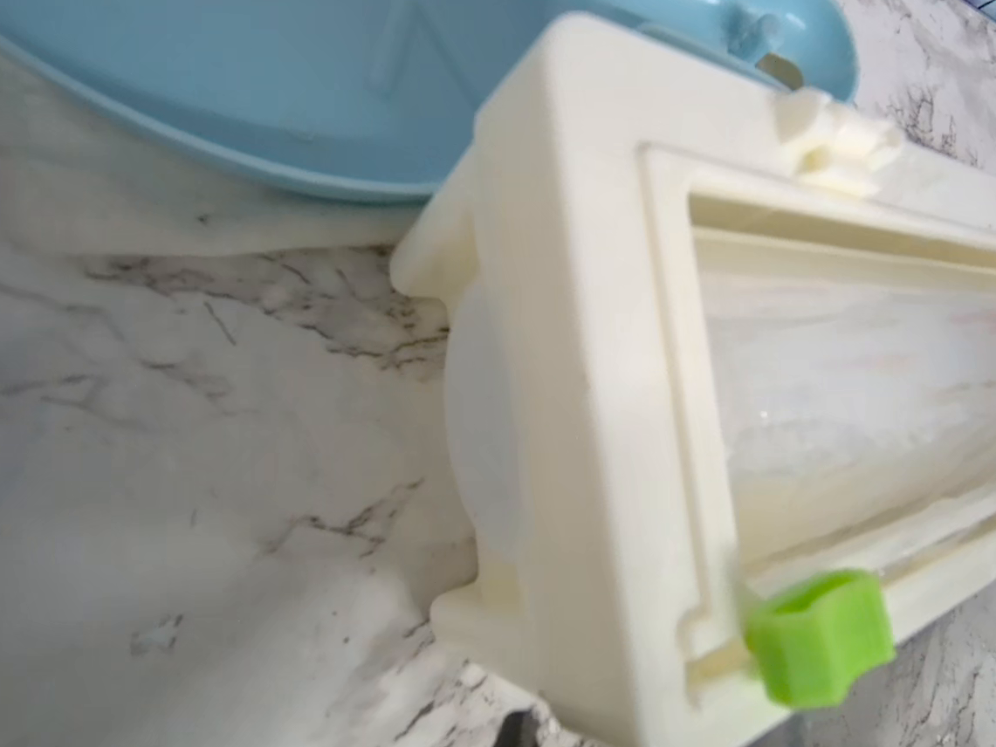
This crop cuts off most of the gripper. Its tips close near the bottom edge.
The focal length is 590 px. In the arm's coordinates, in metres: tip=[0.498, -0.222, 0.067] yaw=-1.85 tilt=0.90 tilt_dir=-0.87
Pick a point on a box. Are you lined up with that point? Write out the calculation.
Box: at (589, 373)
Going straight down, the gripper lands at: (448, 684)
Offset right in the image ≈ -0.018 m (measured in the arm's xy plane; from this camera angle, the point appears right of the landing spot)
Offset up in the image ≈ 0.046 m
Image right, in the arm's axes = (cos(yaw), sin(yaw)) = (cos(-1.85), sin(-1.85)) = (-0.276, -0.961)
Image up, in the arm's axes = (-sin(yaw), cos(yaw)) = (0.961, -0.276)
Move = offset right * image right + offset up * image up = -0.018 * (-0.276, -0.961) + 0.046 * (0.961, -0.276) = (0.049, 0.005) m
Goal = tip + move = (0.498, -0.222) + (0.049, 0.005) = (0.547, -0.217) m
Length of the move = sqrt(0.049^2 + 0.005^2) = 0.049 m
Lined up (within 0.02 m)? 0.049 >= 0.02, so no
